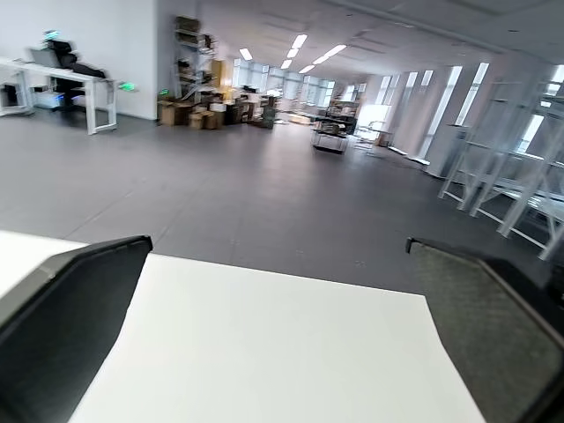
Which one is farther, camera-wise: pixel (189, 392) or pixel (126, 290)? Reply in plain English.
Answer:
When pixel (189, 392) and pixel (126, 290) are compared by camera distance, the farther is pixel (189, 392).
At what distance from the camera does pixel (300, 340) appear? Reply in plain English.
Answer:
From the viewpoint of this photo, pixel (300, 340) is 36.0 centimeters away.
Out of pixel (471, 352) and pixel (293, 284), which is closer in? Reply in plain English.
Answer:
Between pixel (293, 284) and pixel (471, 352), the nearer to the camera turns out to be pixel (471, 352).
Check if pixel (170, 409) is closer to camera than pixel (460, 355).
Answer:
nope
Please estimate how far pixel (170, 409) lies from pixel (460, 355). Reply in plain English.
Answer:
The distance from pixel (170, 409) to pixel (460, 355) is 27.8 centimeters.
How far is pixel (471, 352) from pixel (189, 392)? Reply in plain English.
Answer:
The 3D distance between pixel (471, 352) and pixel (189, 392) comes to 28.5 centimeters.
